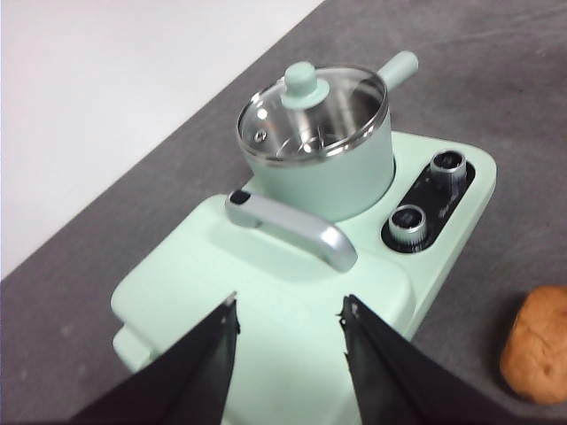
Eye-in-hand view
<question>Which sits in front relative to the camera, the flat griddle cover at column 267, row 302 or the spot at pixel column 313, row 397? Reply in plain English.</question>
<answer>When the flat griddle cover at column 267, row 302 and the spot at pixel column 313, row 397 are compared by distance to the camera, the closer is the spot at pixel column 313, row 397.</answer>
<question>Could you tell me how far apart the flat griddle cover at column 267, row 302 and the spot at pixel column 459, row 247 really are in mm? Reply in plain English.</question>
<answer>A string stretched from the flat griddle cover at column 267, row 302 to the spot at pixel column 459, row 247 would measure 181mm.</answer>
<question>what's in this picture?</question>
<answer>A gripper is over a pale green tabletop cooker with a handled lid, a small glass-lidded pot and two knobs, and there's a brown-orange item off to the right.</answer>
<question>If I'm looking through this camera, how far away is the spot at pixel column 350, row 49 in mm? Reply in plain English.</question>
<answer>In this image, the depth of the spot at pixel column 350, row 49 is roughly 782mm.</answer>
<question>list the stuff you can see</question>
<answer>A small pot with a glass lid, a pale green cooker with a handled cover, two knobs, dark gripper fingers and a brown-orange object.</answer>
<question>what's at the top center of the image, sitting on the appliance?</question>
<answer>a small pot with a glass lid</answer>
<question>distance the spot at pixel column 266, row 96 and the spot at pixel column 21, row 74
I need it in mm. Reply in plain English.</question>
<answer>The spot at pixel column 21, row 74 lies at a distance from the spot at pixel column 266, row 96 of about 374mm.</answer>
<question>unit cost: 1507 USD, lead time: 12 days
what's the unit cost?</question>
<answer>1507 USD</answer>
